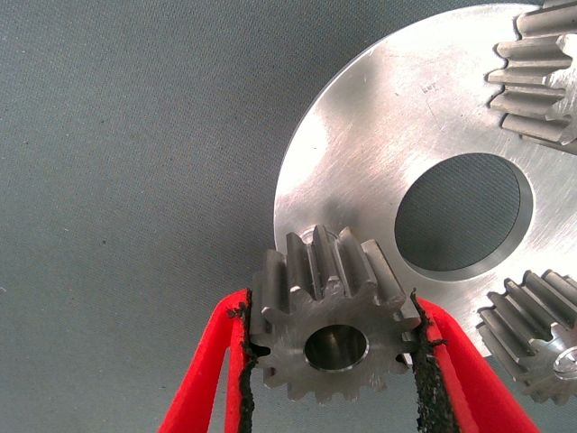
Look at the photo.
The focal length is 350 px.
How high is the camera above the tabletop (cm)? 12.6 centimetres
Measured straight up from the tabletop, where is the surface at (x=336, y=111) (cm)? 1.6 centimetres
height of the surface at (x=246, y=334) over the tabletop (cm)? 6.3 centimetres
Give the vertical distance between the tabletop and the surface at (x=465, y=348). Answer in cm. 7.0 centimetres
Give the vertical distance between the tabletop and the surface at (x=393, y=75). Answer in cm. 1.5 centimetres
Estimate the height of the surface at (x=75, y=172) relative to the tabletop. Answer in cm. 0.0 centimetres
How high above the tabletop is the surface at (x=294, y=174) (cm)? 1.6 centimetres
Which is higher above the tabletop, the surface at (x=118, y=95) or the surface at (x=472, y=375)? the surface at (x=472, y=375)
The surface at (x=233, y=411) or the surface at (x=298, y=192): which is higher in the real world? the surface at (x=233, y=411)
